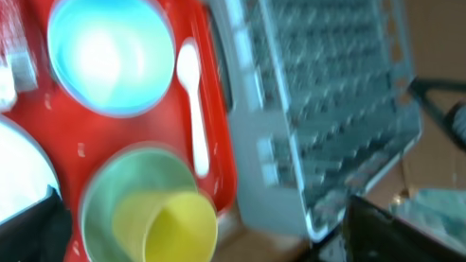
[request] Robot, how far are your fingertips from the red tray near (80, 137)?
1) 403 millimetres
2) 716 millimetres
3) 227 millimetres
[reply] 3
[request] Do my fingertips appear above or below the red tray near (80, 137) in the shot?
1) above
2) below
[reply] 2
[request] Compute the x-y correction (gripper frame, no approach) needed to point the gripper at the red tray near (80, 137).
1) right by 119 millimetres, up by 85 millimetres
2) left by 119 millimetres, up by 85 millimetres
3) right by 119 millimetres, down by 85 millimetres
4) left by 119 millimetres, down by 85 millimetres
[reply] 4
